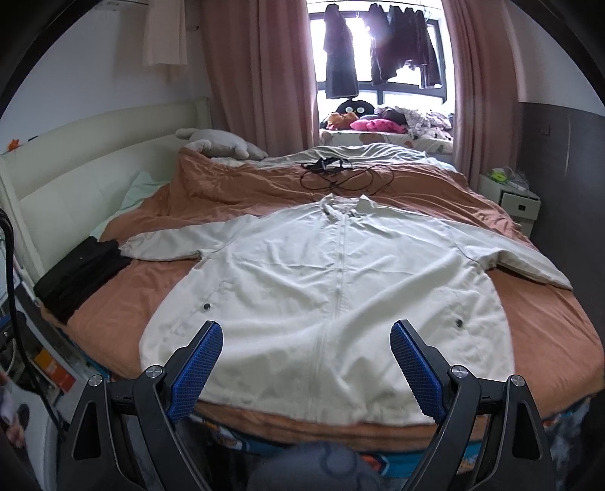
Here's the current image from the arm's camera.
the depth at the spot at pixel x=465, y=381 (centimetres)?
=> 6.2 cm.
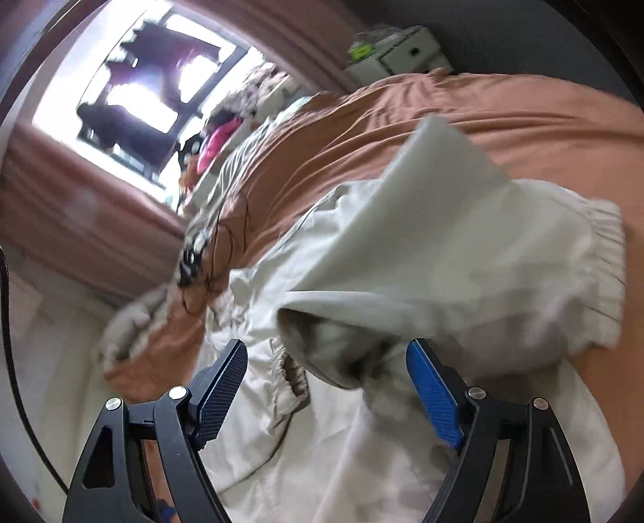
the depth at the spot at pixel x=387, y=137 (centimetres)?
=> 38.7 cm.
